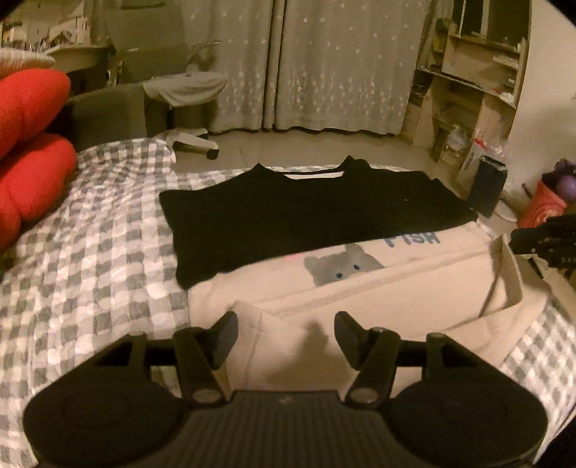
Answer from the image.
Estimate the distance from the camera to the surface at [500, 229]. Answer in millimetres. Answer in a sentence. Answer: The surface at [500, 229] lies at roughly 1148 millimetres from the camera.
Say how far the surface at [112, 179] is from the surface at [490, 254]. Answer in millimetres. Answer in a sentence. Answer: The 3D distance between the surface at [112, 179] and the surface at [490, 254] comes to 576 millimetres.
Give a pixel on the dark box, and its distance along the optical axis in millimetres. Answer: [488, 184], 1118 millimetres
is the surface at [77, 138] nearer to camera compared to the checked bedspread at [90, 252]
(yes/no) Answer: no
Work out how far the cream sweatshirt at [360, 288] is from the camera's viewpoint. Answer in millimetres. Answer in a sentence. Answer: The cream sweatshirt at [360, 288] appears at a camera distance of 221 millimetres.
